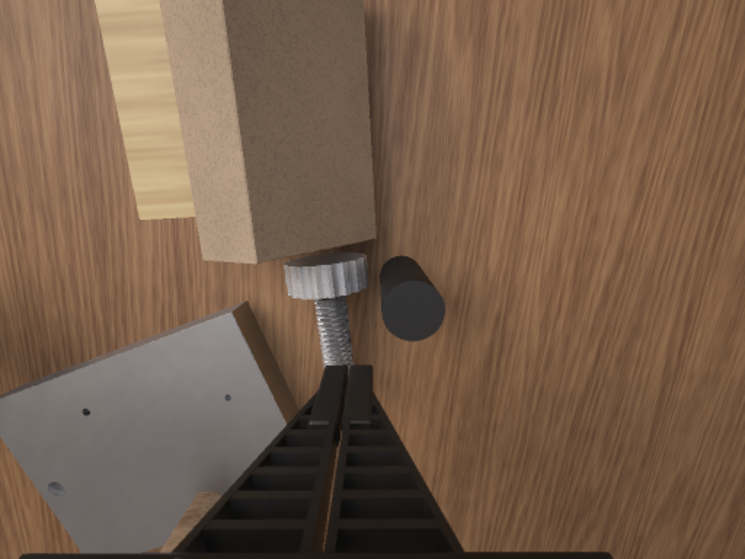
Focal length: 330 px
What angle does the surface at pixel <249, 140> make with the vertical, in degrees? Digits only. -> 33
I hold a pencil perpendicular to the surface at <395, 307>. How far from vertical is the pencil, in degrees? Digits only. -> 0
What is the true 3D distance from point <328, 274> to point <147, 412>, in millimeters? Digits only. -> 159
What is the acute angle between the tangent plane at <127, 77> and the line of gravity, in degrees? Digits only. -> 90
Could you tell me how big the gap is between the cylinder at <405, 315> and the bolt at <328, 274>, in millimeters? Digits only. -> 7
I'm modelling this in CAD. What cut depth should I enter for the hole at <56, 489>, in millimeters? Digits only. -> 4
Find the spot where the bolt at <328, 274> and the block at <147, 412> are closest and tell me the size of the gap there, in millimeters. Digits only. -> 34
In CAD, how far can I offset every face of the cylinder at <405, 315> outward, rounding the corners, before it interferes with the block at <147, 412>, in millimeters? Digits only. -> 89
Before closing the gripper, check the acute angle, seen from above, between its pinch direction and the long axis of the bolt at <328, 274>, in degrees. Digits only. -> 86
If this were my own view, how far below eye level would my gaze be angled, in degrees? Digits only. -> 78
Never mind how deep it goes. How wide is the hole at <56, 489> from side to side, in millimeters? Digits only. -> 12
